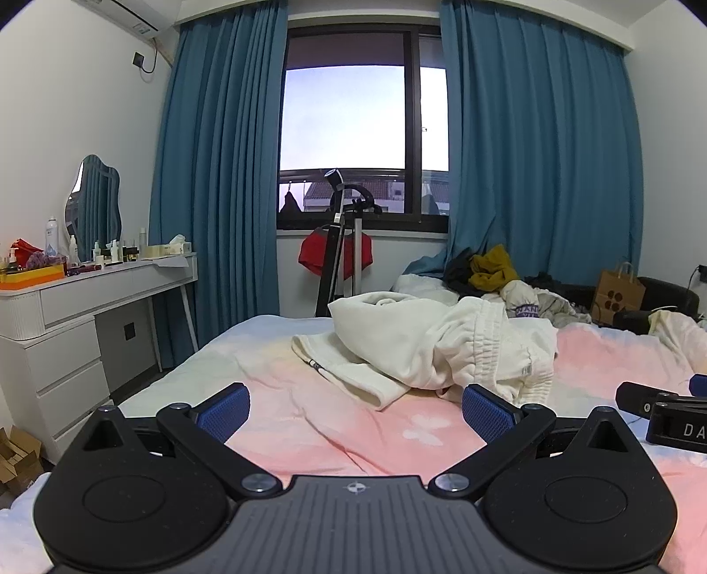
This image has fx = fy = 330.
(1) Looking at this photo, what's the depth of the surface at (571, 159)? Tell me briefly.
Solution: Looks like 5.2 feet.
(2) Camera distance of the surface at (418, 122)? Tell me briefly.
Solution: The surface at (418, 122) sits about 6.0 feet away.
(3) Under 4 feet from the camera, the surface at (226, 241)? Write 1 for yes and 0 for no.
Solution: 0
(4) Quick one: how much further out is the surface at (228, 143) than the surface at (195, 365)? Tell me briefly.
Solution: It's 3.8 feet farther away.
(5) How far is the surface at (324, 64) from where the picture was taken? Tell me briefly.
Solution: I'd say 5.9 feet.
